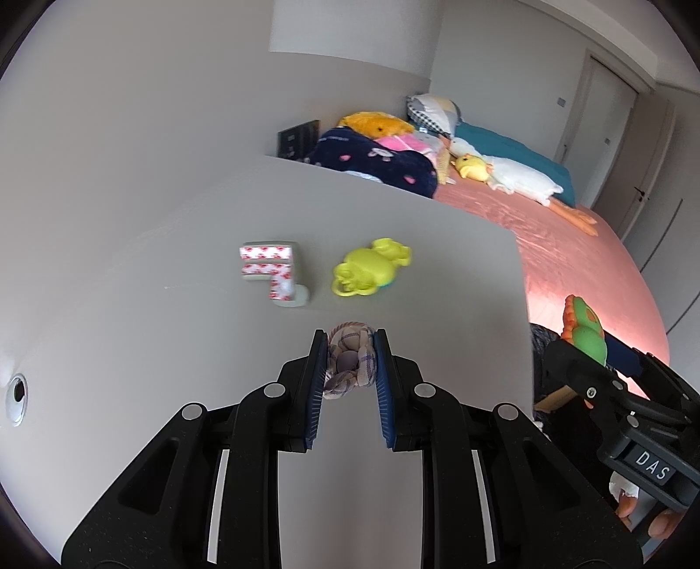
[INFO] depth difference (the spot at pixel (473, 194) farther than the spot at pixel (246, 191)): 786 millimetres
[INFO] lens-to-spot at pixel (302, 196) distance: 377 millimetres
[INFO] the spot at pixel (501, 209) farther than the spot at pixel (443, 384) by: 914 millimetres
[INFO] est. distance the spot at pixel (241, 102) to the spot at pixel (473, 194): 1115 millimetres
